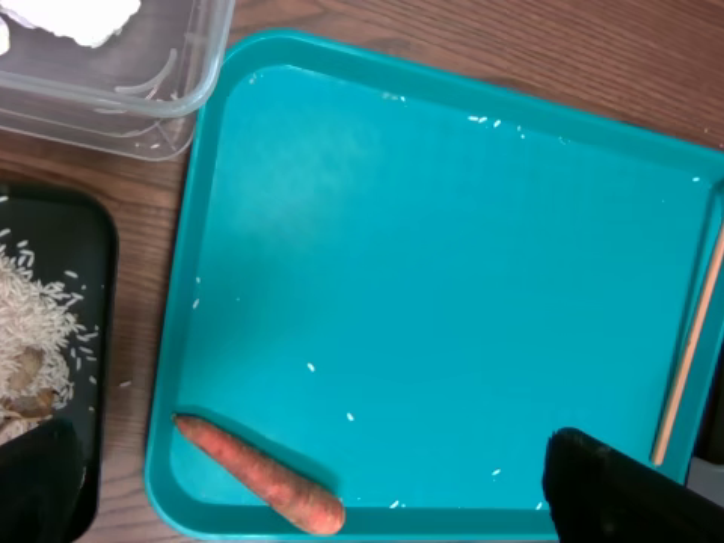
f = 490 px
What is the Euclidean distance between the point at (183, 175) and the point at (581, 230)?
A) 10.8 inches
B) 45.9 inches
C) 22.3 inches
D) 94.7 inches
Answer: A
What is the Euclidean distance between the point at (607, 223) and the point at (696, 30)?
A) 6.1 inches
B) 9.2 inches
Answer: A
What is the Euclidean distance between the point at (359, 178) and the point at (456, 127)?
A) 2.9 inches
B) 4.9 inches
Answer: A
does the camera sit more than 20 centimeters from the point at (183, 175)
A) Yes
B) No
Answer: A
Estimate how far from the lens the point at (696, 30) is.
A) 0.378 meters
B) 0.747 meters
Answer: A
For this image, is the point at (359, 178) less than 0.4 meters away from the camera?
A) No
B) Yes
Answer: B
